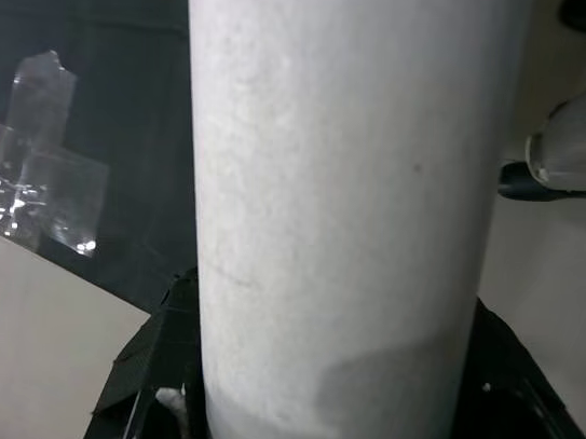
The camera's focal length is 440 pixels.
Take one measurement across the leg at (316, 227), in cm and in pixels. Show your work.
Physical size ≈ 3.8 cm
Endpoints: (196, 227), (488, 227)
Size in pixels = 488 − 196 = 292 px
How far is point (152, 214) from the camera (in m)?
0.261
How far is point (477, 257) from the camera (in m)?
0.057
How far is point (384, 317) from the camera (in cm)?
5.3
